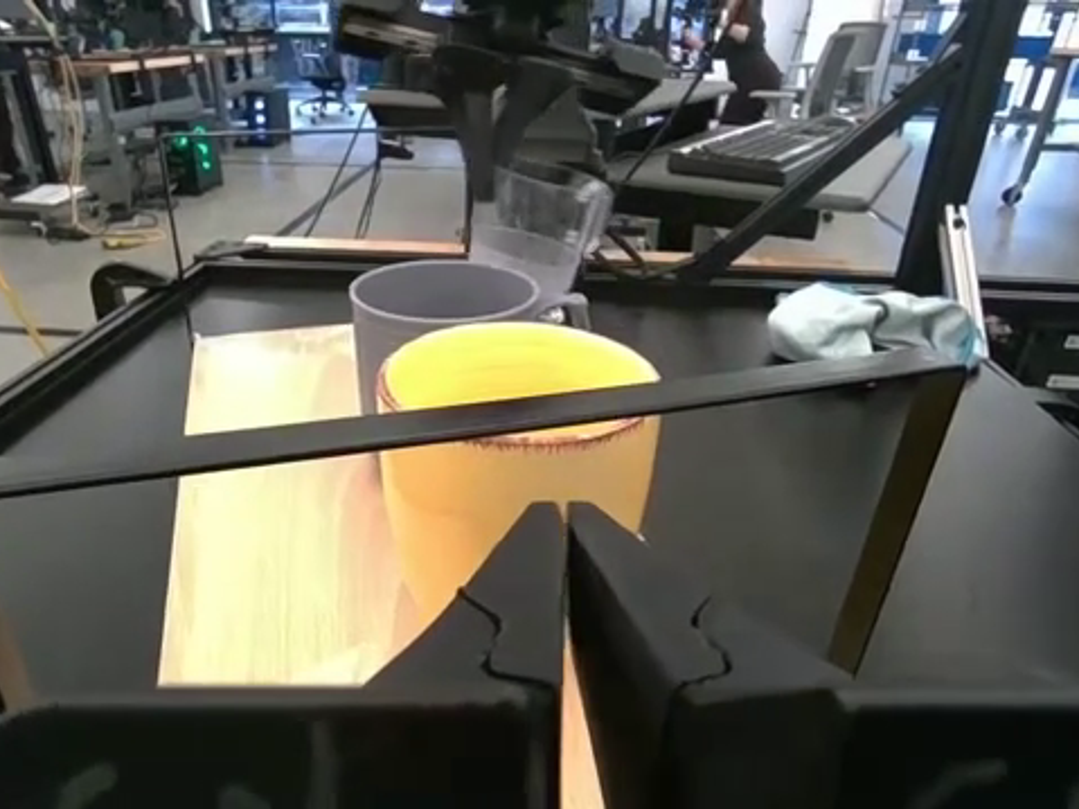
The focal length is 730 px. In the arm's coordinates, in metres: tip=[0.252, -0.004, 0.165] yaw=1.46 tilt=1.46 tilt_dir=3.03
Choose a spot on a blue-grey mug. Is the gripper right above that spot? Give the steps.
Blue-grey mug: at (424, 296)
Spot straight below the gripper: below the image
Gap right in the image ≈ -0.048 m
Gap up in the image ≈ 0.275 m
Image right, in the arm's axes = (cos(yaw), sin(yaw)) = (cos(1.46), sin(1.46)) = (0.111, 0.994)
Image up, in the arm's axes = (-sin(yaw), cos(yaw)) = (-0.994, 0.111)
Move = gap right · image right + gap up · image up = -0.048 · (0.111, 0.994) + 0.275 · (-0.994, 0.111) = (-0.279, -0.017) m
New position = tip + move = (0.252, -0.004) + (-0.279, -0.017) = (-0.027, -0.021) m
Length of the move = √((-0.279)² + (-0.017)²) = 0.280 m
Lined up (within 0.02 m)? 0.280 ≥ 0.02, so no
